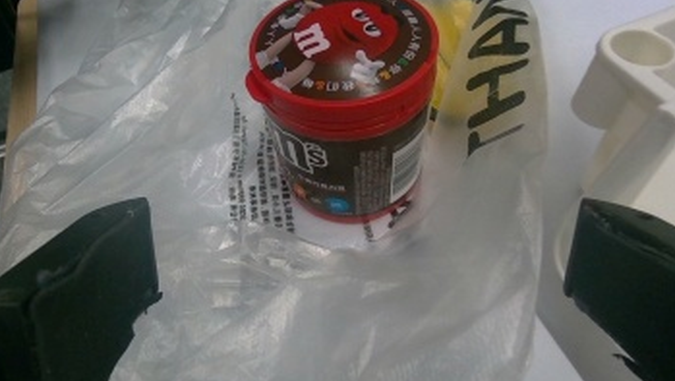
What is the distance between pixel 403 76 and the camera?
0.13 metres

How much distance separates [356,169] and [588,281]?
83 mm

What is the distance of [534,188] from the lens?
0.418ft

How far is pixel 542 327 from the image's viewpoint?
157 millimetres

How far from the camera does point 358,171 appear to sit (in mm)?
151

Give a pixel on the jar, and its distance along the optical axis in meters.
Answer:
(345,101), 0.125 meters

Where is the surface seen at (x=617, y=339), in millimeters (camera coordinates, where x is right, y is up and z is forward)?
(51, -27, 78)

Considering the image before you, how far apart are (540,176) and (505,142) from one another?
21 mm

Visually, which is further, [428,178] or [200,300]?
[428,178]

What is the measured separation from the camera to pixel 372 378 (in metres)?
0.11

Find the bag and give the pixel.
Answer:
(204, 196)

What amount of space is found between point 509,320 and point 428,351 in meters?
0.02

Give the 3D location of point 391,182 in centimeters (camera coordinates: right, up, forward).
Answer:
(2.1, 0.3, 16.4)

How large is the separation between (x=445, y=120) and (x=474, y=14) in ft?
0.18

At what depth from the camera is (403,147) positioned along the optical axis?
0.15m

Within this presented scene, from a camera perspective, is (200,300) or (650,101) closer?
(650,101)

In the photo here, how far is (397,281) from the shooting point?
140mm

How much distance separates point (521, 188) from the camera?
0.424ft

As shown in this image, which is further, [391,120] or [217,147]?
[217,147]
